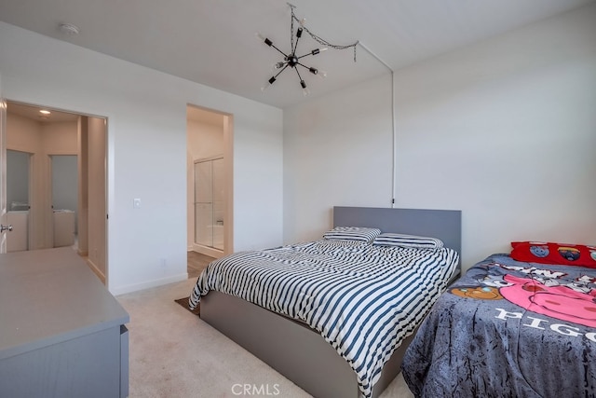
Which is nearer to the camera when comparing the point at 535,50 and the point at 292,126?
the point at 535,50

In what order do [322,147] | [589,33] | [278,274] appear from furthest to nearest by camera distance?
[322,147] → [589,33] → [278,274]

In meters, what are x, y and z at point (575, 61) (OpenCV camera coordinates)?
(2.45, -1.21, 2.45)

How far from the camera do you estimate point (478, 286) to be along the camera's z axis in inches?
67.3

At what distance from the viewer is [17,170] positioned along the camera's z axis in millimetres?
5723

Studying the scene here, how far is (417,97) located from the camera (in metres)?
3.42

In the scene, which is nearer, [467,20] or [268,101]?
[467,20]

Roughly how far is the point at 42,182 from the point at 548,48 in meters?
8.51

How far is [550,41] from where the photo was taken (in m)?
2.56

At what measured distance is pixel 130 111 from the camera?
11.1 ft

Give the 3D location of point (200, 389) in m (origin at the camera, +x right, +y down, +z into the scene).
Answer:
(-0.61, 1.18, 1.73)

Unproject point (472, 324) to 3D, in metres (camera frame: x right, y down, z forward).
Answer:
(0.83, 0.60, 1.32)

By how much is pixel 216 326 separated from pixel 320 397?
1.20 meters

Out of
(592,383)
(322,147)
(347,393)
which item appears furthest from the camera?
(322,147)

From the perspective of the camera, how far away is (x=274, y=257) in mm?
2582

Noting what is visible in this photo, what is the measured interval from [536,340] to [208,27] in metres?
3.25

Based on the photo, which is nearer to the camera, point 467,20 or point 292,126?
point 467,20

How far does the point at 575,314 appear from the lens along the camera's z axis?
51.4 inches

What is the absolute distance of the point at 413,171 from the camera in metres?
3.47

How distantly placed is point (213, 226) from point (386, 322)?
181 inches

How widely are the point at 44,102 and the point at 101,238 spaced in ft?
5.82

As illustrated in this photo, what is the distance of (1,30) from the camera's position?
259 centimetres

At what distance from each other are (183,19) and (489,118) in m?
3.15
